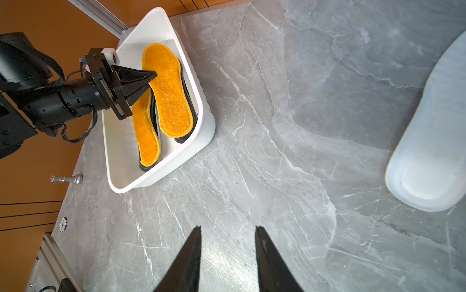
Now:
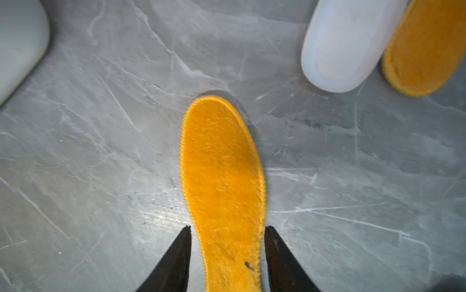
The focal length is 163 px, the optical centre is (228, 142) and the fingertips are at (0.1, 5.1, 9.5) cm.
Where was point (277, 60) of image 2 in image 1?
[363, 171]
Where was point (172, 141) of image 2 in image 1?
[274, 210]
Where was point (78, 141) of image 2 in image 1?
[214, 194]
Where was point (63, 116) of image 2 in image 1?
[209, 177]
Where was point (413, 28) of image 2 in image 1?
out of view
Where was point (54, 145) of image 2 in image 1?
[199, 193]
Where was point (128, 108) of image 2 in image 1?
[248, 181]
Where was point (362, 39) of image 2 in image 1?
[447, 172]
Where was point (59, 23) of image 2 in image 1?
[218, 127]
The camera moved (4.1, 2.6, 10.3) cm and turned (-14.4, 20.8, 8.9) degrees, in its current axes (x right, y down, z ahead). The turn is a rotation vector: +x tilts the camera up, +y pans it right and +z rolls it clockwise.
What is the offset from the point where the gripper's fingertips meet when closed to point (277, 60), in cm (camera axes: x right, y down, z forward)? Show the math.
In image 1: (363, 171)
Lens distortion: small, but non-square pixels can throw off triangulation
Estimated depth: about 15.1 cm
Right of the camera: about 4.5 cm
Down from the camera: about -7.1 cm
From the fingertips = (right, down, depth) - fingertips = (4.5, -7.1, 15.1) - (0.1, 5.1, 9.5) = (4.4, -12.2, 5.6) cm
Between the fingers? no
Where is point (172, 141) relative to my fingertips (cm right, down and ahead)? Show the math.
In image 1: (274, 210)
Lens distortion: small
Without the rotation = (274, 210) rotated by (14.4, -20.8, -8.9) degrees = (219, 161)
Parallax in x = 219 - 172 = 47 px
Pixels from centre = 219 - 228 = -9 px
Depth = (focal length * move right - pixels from centre * move ahead) / parallax = (163 * 4.1 - (-9) * 10.3) / 47 = (668.3 - (-92.7)) / 47 = 761 / 47 = 16.2 cm
Right of the camera = (x - centre x) * depth / focal length = (172 - 228) * 16.2 / 163 = -5.6 cm
Down from the camera = (y - centre y) * depth / focal length = (141 - 142) * 16.2 / 163 = -0.1 cm
From the fingertips = (right, down, depth) - fingertips = (-5.6, -0.1, 16.2) - (0.1, 5.1, 9.5) = (-5.7, -5.2, 6.7) cm
Between the fingers? no
